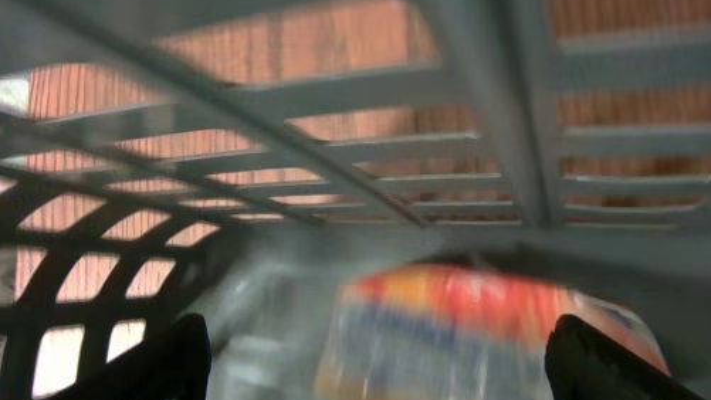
**Question:** Estimate the real-world distance between the spot at pixel [686, 295] and the spot at pixel [88, 338].
**Answer:** The actual distance between the spot at pixel [686, 295] and the spot at pixel [88, 338] is close to 18.6 cm.

**Question:** As seen in the photo, which lies farther from the camera: the spot at pixel [43, 207] or the spot at pixel [158, 87]?
**Answer:** Of the spot at pixel [43, 207] and the spot at pixel [158, 87], the more remote from the camera is the spot at pixel [43, 207].

**Question:** the depth at the spot at pixel [575, 368]?
**Answer:** The camera is separated from the spot at pixel [575, 368] by 8.2 cm.

**Question:** Camera-to-spot at pixel [636, 387] range?
**Answer:** In this image, the depth of the spot at pixel [636, 387] is roughly 6.4 cm.

**Question:** Depth reading at the spot at pixel [686, 295]?
**Answer:** The distance from the camera to the spot at pixel [686, 295] is 12.2 cm.

**Question:** Camera distance of the spot at pixel [88, 338]?
**Answer:** The camera's distance to the spot at pixel [88, 338] comes out to 16.1 cm.

**Question:** How much distance lies between the spot at pixel [43, 207] and the spot at pixel [158, 87], point to point?
**Answer:** In the real scene, the spot at pixel [43, 207] and the spot at pixel [158, 87] are separated by 8.8 cm, point to point.

**Question:** Say the depth of the spot at pixel [219, 213].
**Answer:** In this image, the depth of the spot at pixel [219, 213] is roughly 15.0 cm.

